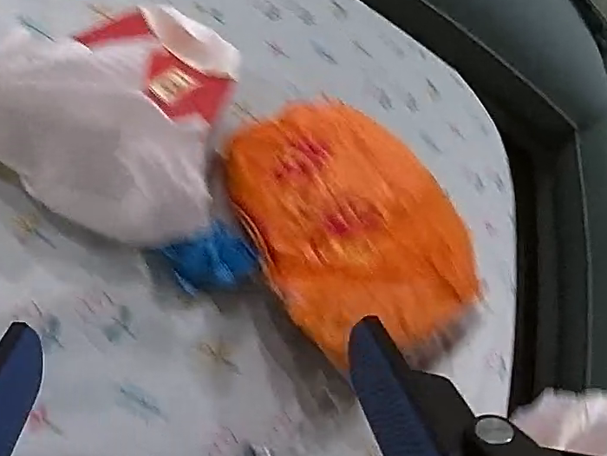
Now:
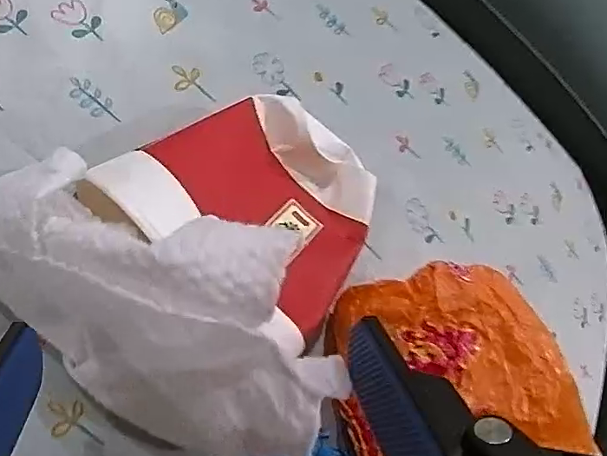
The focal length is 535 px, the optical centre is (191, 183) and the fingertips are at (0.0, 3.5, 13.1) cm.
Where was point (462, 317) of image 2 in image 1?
[320, 133]
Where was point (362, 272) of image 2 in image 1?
[237, 123]
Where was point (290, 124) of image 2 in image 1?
[168, 21]
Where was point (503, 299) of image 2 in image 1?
[355, 119]
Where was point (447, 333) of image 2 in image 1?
[309, 145]
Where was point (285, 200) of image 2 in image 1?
[168, 66]
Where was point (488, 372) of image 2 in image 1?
[347, 165]
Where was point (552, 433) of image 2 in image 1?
[422, 220]
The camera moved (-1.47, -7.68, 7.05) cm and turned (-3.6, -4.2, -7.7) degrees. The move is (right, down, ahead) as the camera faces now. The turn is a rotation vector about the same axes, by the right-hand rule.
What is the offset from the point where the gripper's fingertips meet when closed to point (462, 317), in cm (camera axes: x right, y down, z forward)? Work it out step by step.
Match in image 1: (320, 133)
Lens distortion: too large to triangulate
Depth ~ 16.8 cm
Right of the camera ~ 9.6 cm
Down from the camera ~ 4.8 cm
Offset = (right, down, depth) - fingertips = (9.6, 4.8, 16.8) - (0.0, 3.5, 13.1) = (9.6, 1.3, 3.7) cm
Would closing now pinch that exact spot? no
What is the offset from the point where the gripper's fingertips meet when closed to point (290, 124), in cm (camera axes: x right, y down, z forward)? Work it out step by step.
Match in image 1: (168, 21)
Lens distortion: small
Without the rotation = (168, 21) rotated by (3.6, 4.2, 7.7) degrees = (232, -16)
Shift in y = -16 - 124 = -140 px
Pixels from centre = -16 - 183 = -199 px
Depth = (focal length * move down - pixels from centre * move ahead) / shift = (535 * (-7.68) - (-199) * 7.05) / (-140) = (-4108.8 - (-1402.95)) / (-140) = -2705.85 / (-140) = 19.3 cm
Right of the camera = (x - centre x) * depth / focal length = (290 - 191) * 19.3 / 535 = 3.6 cm
Down from the camera = (y - centre y) * depth / focal length = (124 - 183) * 19.3 / 535 = -2.1 cm
Offset = (right, down, depth) - fingertips = (3.6, -2.1, 19.3) - (0.0, 3.5, 13.1) = (3.6, -5.6, 6.2) cm
Would closing now pinch that exact spot? no
